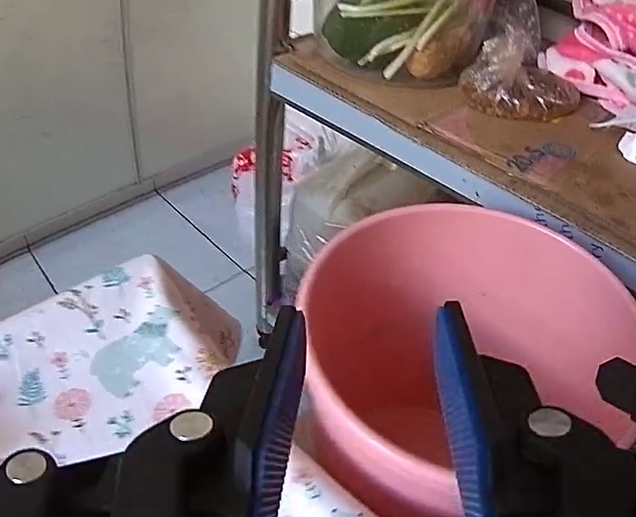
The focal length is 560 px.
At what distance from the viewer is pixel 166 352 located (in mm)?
321

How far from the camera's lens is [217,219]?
3.824ft

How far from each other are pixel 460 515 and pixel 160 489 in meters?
0.254

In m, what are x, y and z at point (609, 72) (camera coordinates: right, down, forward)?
(0.311, -0.193, 0.514)

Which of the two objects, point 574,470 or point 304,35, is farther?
point 304,35

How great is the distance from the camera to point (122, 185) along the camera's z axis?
44.04 inches

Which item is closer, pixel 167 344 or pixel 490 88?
pixel 167 344

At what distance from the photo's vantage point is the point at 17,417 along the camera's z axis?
280 millimetres

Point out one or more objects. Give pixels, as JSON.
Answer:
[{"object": "bucket", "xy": [469, 292]}]

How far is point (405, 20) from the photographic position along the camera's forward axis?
50.1 centimetres

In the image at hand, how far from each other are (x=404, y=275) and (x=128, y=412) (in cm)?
22.0

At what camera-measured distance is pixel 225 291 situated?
1.025 metres

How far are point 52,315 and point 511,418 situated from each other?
1.016 ft

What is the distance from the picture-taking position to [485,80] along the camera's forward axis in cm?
49.8

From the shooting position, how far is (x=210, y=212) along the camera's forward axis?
1.180 meters

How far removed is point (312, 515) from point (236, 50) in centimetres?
104.9

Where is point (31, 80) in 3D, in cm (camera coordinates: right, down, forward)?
(-50.7, -28.9, 84.3)

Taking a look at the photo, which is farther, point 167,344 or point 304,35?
point 304,35
